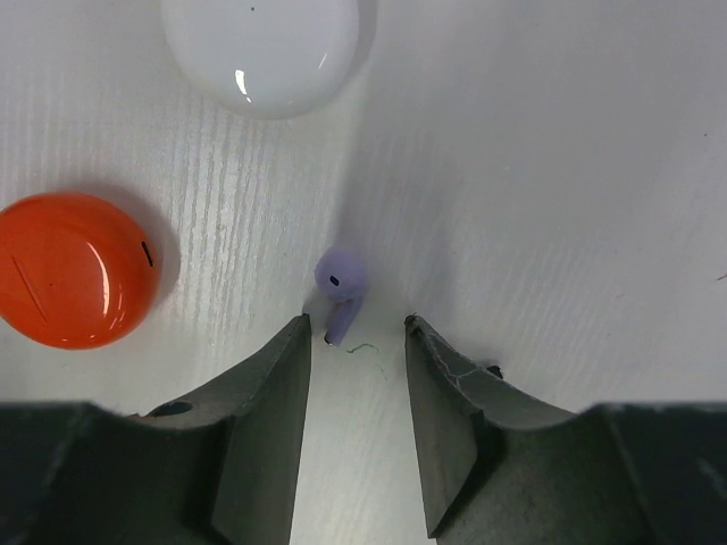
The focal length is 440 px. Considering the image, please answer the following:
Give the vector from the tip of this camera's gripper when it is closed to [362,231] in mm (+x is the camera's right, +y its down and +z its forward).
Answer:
(2, -31, -8)

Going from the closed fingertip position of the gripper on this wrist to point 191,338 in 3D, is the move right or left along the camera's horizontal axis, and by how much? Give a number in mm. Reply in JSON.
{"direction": "left", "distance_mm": 58}

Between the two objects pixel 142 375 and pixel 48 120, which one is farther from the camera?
pixel 142 375

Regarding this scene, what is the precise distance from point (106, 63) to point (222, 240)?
60 millimetres

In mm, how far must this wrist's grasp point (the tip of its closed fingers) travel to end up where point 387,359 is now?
18

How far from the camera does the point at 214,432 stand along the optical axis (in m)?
0.052

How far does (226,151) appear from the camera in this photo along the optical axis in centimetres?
13.4

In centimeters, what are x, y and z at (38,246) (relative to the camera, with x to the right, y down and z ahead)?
(-9.1, -0.8, 12.3)

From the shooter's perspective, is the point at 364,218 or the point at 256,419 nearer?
the point at 256,419

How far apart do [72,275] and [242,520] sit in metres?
0.092

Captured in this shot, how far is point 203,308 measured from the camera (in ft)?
0.493

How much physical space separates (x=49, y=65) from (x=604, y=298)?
18.6 cm

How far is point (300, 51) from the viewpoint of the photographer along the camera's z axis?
10.9 cm

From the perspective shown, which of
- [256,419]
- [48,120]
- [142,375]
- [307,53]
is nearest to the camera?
[256,419]

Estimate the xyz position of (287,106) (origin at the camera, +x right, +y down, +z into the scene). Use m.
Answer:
(-0.020, -0.044, 0.116)

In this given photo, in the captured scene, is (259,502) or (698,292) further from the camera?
(698,292)

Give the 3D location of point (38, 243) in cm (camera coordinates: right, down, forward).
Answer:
(-9.1, -0.9, 12.2)

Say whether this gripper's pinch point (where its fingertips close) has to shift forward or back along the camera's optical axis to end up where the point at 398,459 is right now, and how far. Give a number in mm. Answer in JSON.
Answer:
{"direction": "forward", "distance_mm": 21}

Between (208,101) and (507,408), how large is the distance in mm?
115

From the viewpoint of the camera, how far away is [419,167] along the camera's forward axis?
0.444 feet

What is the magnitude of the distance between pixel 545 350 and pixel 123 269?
0.139m

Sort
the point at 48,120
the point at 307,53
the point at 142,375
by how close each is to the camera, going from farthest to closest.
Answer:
the point at 142,375
the point at 48,120
the point at 307,53

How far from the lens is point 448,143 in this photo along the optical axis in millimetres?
133

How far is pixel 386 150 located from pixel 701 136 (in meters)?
0.095

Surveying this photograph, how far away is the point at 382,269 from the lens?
146mm

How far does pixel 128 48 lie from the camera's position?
125 millimetres

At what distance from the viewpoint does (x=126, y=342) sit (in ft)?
0.507
